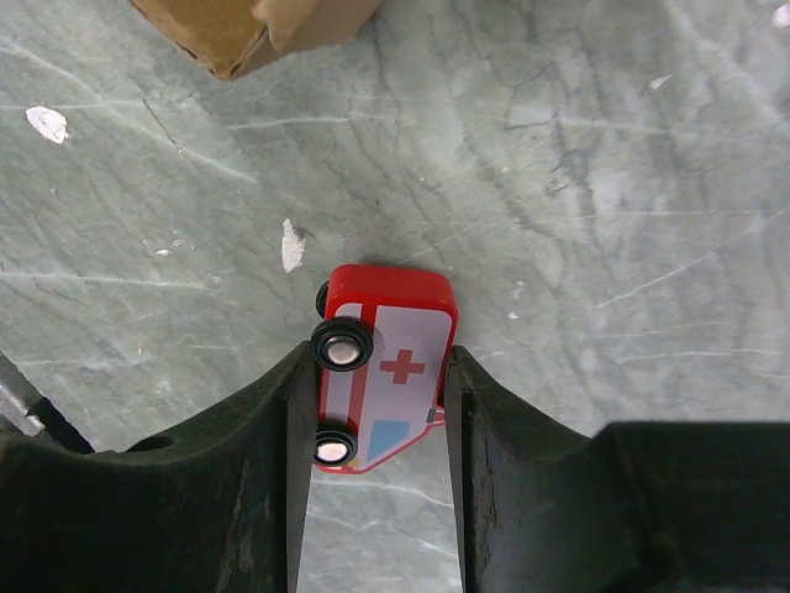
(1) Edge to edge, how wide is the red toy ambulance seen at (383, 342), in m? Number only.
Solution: 0.035
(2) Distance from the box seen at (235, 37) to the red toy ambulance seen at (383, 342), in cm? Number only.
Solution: 8.1
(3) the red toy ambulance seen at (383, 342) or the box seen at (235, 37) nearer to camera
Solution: box
